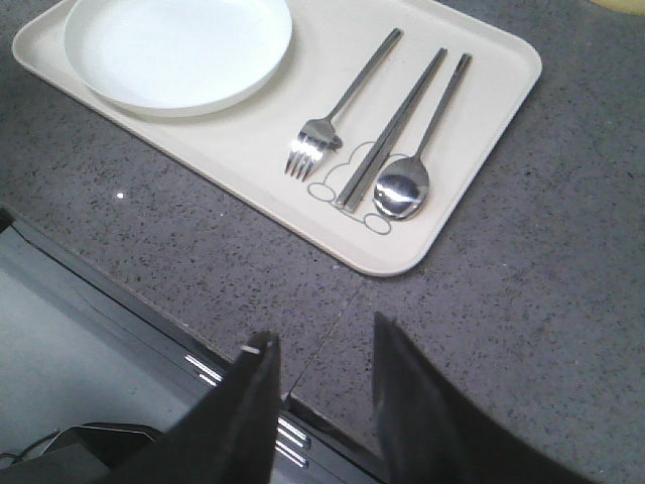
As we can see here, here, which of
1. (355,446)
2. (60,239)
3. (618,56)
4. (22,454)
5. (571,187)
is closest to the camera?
(355,446)

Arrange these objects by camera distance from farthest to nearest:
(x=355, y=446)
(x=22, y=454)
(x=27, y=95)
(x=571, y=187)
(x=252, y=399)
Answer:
(x=22, y=454) > (x=27, y=95) > (x=571, y=187) > (x=355, y=446) > (x=252, y=399)

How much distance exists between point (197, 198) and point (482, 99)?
0.242 m

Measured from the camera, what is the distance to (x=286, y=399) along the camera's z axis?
289 mm

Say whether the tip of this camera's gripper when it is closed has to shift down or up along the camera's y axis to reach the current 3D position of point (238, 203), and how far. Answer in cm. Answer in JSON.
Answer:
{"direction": "up", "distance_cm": 5.1}

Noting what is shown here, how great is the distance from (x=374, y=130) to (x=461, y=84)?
0.300 ft

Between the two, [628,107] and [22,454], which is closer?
[628,107]

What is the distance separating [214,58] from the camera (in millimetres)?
416

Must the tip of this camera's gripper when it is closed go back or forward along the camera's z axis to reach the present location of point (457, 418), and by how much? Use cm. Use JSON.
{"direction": "back", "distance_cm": 4.1}

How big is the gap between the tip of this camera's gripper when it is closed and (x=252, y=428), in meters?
0.038

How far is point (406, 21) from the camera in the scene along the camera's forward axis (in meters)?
0.452

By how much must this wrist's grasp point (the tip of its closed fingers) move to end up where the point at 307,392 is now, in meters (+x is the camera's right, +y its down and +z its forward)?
(-0.010, 0.062, 0.171)

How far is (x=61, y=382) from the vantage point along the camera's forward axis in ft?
3.410

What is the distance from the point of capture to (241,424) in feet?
0.248

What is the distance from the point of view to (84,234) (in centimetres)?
33.5

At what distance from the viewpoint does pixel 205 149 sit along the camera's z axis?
1.220 feet

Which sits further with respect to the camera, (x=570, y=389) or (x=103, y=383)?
(x=103, y=383)

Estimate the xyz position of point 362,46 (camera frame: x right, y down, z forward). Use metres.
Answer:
(0.037, -0.160, 0.434)

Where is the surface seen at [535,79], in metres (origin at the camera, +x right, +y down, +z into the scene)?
(0.176, -0.123, 0.407)

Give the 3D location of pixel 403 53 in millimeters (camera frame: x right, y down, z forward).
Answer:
(73, -153, 432)

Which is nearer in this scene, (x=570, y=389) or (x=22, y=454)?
(x=570, y=389)

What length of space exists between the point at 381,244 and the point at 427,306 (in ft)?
0.168

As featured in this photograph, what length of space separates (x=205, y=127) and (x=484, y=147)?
214mm

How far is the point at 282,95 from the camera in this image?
0.402m

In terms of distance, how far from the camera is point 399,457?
0.091 metres

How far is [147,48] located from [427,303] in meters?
0.308

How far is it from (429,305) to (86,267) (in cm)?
22.8
